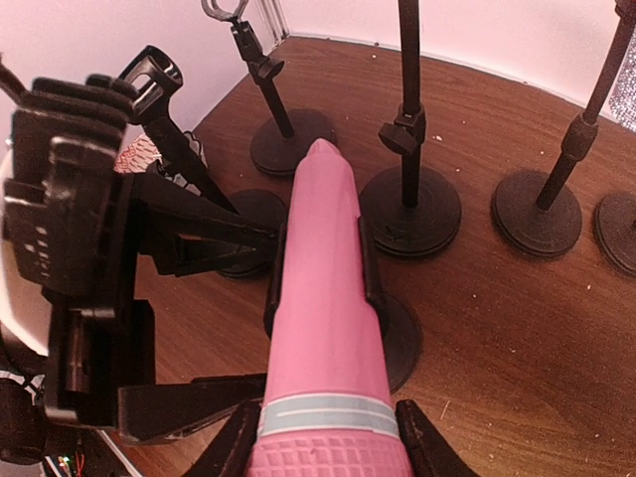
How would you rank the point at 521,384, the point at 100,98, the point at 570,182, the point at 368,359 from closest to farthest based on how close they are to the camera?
1. the point at 100,98
2. the point at 368,359
3. the point at 521,384
4. the point at 570,182

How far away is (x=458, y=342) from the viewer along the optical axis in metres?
0.283

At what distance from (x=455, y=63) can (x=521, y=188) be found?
0.281 meters

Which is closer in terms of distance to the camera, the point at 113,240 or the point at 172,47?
the point at 113,240

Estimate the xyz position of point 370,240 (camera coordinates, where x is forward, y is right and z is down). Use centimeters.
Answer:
(12.1, 1.7, 0.2)

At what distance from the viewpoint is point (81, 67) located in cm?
34.1

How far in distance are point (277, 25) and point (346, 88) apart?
28.3cm

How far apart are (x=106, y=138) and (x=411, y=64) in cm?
19.0

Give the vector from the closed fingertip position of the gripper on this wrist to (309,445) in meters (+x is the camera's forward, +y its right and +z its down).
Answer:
(-0.032, -0.004, -0.012)

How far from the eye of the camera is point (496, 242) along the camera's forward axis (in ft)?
1.045

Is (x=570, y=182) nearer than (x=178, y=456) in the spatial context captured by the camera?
No

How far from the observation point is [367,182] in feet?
1.263

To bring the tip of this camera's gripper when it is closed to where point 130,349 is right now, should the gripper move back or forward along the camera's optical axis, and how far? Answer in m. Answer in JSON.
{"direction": "forward", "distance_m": 0.039}

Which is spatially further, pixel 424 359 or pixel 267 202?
pixel 267 202

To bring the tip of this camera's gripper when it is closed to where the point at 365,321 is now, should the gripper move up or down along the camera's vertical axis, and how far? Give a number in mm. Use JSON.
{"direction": "up", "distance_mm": 31}

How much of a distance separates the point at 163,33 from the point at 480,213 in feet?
1.724

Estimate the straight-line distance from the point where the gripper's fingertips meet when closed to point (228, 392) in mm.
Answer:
38

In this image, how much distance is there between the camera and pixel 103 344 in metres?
0.110

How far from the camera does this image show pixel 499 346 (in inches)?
10.69

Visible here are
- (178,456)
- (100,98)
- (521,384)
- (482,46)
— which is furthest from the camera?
(482,46)

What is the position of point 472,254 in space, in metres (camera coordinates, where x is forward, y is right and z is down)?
(0.318, 0.151, 0.019)

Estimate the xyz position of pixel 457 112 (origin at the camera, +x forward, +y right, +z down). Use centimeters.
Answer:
(41.1, 18.2, -16.6)

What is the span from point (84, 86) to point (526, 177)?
0.393 metres

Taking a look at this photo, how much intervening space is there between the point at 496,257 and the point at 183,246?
28.8 centimetres

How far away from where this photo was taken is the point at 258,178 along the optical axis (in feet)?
1.384

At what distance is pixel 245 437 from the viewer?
0.071 metres

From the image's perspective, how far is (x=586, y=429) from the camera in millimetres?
210
